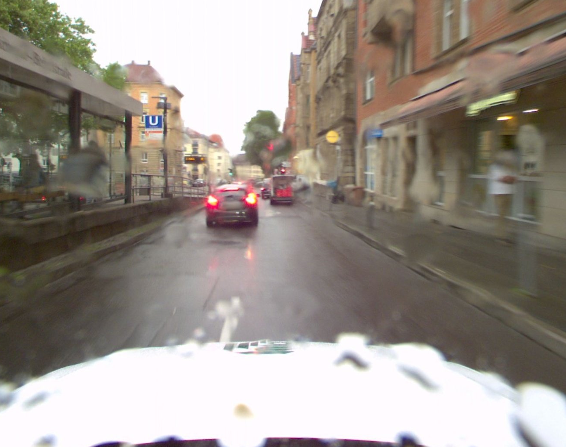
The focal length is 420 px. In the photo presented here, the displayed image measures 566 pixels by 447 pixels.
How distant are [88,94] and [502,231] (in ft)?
29.1

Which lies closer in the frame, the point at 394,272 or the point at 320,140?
the point at 394,272

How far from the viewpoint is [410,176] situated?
604 inches

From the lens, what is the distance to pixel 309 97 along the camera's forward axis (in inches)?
1749

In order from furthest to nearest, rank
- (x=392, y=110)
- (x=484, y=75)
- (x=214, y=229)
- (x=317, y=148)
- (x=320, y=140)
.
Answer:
(x=317, y=148) > (x=320, y=140) > (x=392, y=110) > (x=214, y=229) > (x=484, y=75)

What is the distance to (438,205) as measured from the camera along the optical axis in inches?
505

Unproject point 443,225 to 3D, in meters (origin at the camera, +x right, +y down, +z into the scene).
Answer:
(4.41, 0.02, 12.11)

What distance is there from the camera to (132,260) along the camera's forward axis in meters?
8.47

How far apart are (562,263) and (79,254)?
8439 millimetres

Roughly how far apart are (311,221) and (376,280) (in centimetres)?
922

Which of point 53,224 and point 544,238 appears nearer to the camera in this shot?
point 53,224

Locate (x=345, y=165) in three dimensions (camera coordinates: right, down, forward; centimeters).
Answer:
(382, -360, 2617)

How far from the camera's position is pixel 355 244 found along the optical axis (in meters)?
10.5

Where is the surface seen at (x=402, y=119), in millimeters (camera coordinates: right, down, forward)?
(3177, -2788, 11348)

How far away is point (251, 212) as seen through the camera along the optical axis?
13497mm

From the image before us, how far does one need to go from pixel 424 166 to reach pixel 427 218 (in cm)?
254

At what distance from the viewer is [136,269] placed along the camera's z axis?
7.64 metres

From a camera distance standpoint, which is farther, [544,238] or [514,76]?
[544,238]

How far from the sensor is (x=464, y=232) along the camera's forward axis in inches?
417

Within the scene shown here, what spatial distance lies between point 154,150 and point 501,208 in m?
72.9

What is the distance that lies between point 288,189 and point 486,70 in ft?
63.2

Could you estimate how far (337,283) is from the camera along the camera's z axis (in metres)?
6.69

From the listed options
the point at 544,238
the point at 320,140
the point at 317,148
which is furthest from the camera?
the point at 317,148
